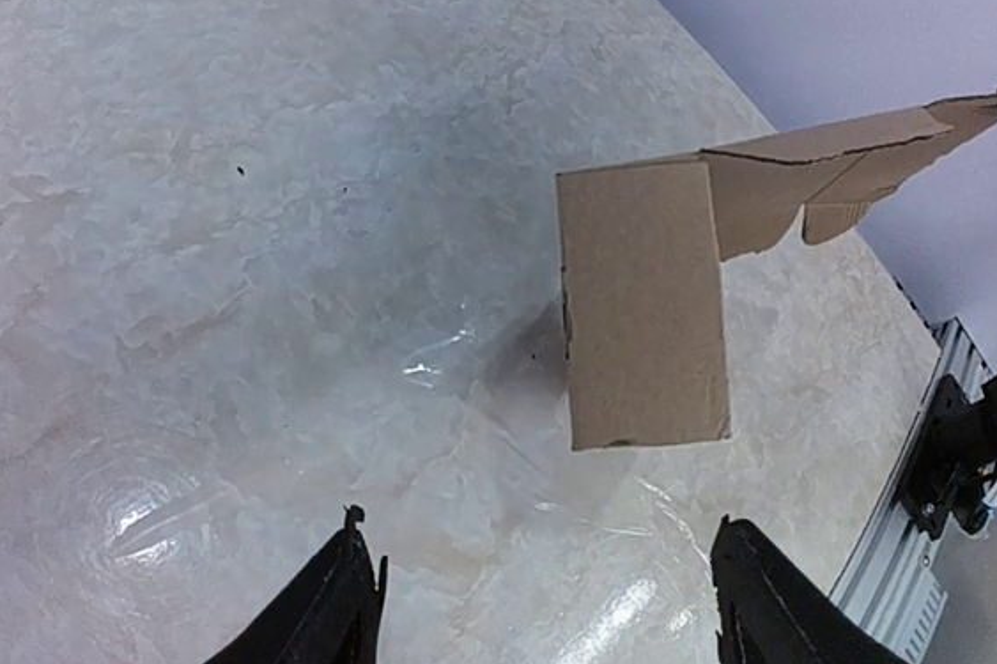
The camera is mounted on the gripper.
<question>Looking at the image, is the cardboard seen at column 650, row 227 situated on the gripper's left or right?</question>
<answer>Right, as far as I can tell.</answer>
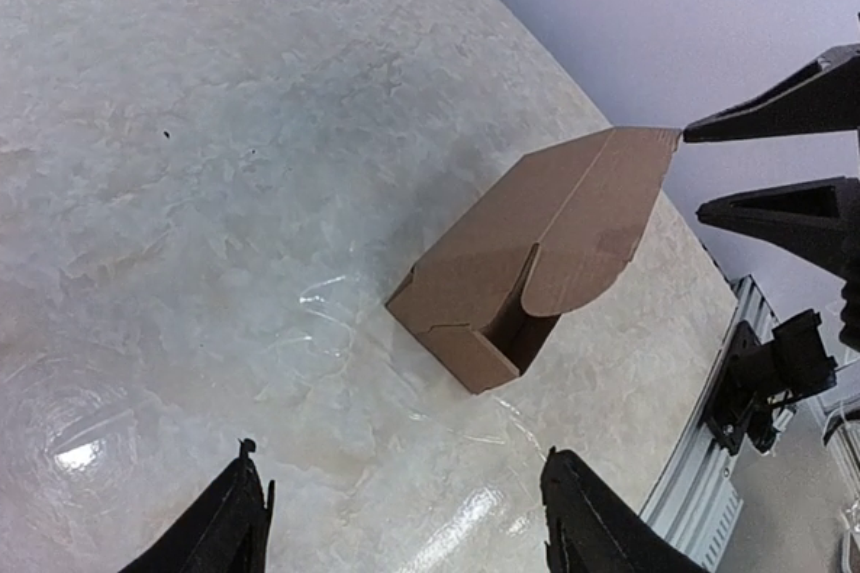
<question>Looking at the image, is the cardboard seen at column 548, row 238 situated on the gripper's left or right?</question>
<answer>Right, as far as I can tell.</answer>
